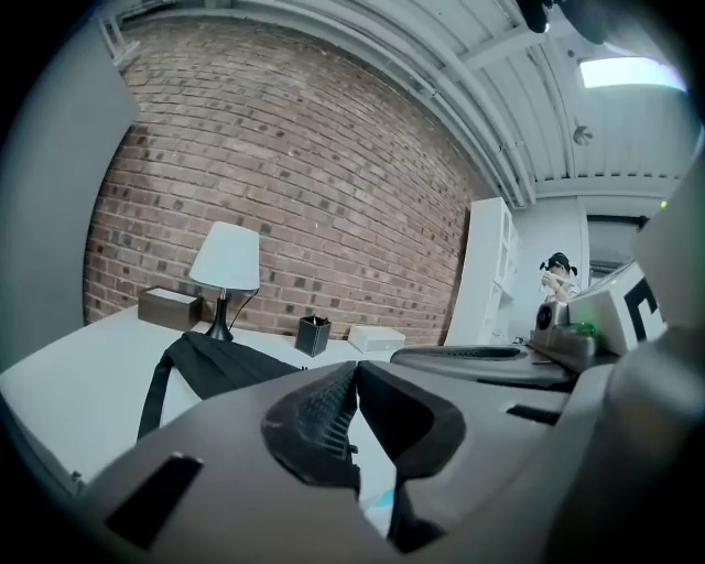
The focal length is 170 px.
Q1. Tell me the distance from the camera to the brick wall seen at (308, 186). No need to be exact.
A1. Roughly 642 mm.

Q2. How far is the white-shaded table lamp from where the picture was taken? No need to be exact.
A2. Roughly 380 mm.

